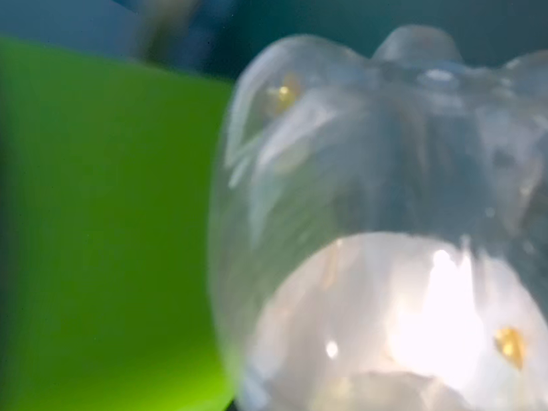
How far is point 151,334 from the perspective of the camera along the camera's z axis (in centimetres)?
25.3

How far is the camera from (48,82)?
299 mm

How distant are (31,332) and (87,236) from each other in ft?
0.157

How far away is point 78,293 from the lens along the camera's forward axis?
0.245m

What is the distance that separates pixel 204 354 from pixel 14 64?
191 mm

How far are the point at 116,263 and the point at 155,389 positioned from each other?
6.0 cm

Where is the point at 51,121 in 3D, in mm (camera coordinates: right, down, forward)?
(-120, -47, 286)

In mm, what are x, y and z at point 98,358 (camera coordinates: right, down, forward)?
(-73, 61, 238)

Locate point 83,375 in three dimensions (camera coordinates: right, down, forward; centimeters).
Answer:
(-7.7, 6.6, 23.3)

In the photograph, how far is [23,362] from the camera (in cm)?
22.3

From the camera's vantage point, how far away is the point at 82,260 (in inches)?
9.98

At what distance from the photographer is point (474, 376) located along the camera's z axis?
0.261 feet

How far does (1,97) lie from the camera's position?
0.278m

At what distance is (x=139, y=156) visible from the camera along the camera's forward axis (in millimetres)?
302

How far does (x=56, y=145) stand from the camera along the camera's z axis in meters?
0.279
